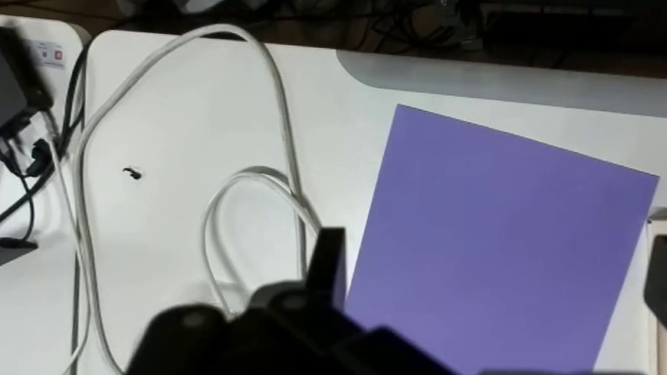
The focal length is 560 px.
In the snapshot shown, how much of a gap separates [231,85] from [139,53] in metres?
0.126

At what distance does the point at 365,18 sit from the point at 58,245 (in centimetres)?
84.7

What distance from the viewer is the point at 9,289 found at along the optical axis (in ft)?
2.601

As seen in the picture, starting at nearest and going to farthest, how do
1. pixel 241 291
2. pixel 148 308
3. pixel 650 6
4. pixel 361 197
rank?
pixel 650 6 → pixel 361 197 → pixel 241 291 → pixel 148 308

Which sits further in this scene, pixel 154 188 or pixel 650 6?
pixel 154 188

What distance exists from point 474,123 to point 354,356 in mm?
482

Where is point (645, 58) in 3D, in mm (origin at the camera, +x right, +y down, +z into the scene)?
(637, -264, 1088)

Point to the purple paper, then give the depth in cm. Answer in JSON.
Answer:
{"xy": [507, 215], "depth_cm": 54.3}

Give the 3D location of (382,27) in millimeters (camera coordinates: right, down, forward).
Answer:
(117, -372, 1306)

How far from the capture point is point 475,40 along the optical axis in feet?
1.884

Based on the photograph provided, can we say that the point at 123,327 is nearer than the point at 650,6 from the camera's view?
No

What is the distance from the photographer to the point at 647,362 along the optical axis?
510 millimetres

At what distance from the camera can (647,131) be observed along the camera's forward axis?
1.598 ft

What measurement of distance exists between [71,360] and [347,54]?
1.735 feet

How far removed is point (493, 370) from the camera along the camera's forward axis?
0.565 meters

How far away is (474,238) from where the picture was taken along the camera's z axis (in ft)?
1.828

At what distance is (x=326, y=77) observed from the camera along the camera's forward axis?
597mm

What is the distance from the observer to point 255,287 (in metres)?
0.656
